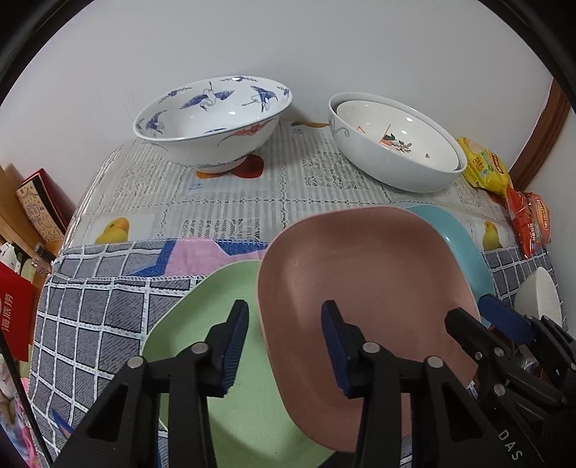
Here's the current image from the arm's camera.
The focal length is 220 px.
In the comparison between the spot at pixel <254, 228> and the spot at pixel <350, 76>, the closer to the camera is the spot at pixel <254, 228>.
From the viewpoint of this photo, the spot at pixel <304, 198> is 0.226m away.
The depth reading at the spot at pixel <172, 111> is 0.226m.
